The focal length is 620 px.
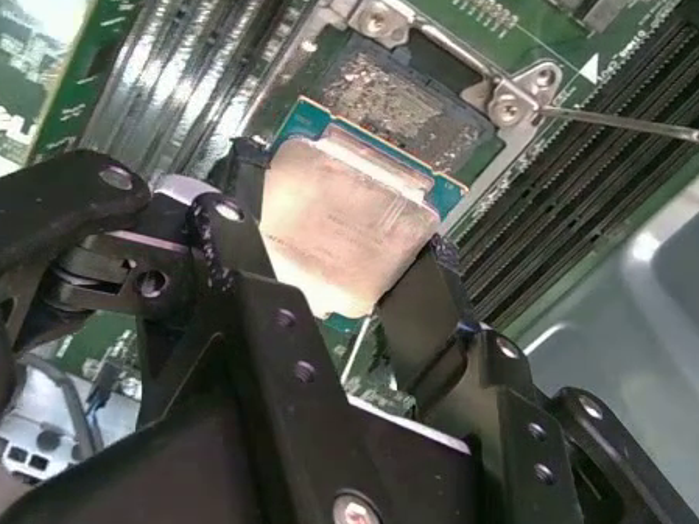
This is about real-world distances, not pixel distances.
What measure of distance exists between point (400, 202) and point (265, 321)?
0.070 metres

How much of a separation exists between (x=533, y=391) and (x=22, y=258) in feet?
0.289

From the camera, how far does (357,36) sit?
16.5 centimetres

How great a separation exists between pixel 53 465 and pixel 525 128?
0.247 m

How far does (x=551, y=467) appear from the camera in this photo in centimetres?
9.0

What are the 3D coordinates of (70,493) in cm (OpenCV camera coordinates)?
(-2.6, 2.2, 5.6)

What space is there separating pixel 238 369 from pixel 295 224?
0.231 feet

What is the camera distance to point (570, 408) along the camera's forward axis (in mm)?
115

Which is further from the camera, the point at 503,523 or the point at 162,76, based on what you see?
the point at 162,76

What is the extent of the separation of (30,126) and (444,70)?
124 mm

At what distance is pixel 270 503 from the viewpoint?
64 mm

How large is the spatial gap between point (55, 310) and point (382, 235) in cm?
7.9

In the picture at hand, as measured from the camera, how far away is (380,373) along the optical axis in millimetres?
245

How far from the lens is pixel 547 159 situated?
194 mm

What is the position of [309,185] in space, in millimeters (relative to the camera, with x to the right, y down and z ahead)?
(-9, -17, 141)

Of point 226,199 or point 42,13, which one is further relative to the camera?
point 42,13

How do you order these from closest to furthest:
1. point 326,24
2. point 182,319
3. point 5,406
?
point 5,406
point 182,319
point 326,24

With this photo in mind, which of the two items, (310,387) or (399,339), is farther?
(399,339)

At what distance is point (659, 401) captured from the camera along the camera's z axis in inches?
7.07

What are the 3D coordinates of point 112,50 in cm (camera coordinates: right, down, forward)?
(-6.2, -5.6, 15.7)

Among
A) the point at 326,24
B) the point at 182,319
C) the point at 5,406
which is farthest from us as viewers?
the point at 326,24

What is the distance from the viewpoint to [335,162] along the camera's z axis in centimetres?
14.0

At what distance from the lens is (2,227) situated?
77 millimetres
